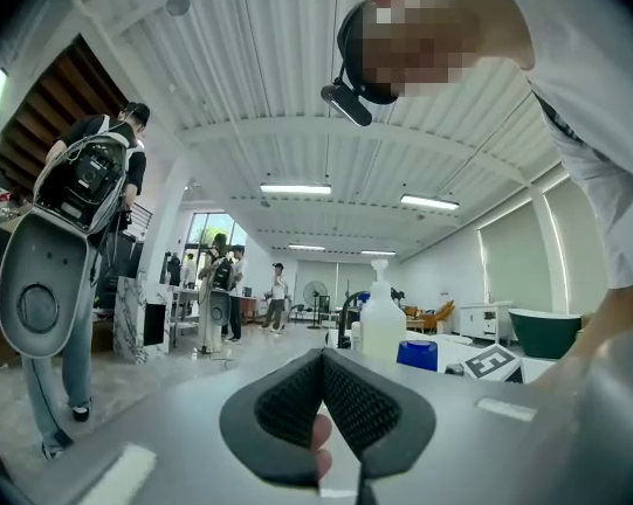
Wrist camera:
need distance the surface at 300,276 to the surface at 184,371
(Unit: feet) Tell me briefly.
About 11.5 ft.

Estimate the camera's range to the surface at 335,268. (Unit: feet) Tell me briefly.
Looks like 15.4 ft.

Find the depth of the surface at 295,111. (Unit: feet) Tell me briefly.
Around 5.9 ft.

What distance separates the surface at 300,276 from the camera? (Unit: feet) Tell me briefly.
The camera is 15.3 ft from the surface at 300,276.

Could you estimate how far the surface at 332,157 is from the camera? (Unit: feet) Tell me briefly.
It's about 8.2 ft away.

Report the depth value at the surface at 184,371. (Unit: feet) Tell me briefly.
I'd estimate 4.3 ft.

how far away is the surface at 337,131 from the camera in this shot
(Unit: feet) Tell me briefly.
Approximately 6.1 ft.

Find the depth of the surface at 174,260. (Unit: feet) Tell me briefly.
It's roughly 10.8 ft from the lens.

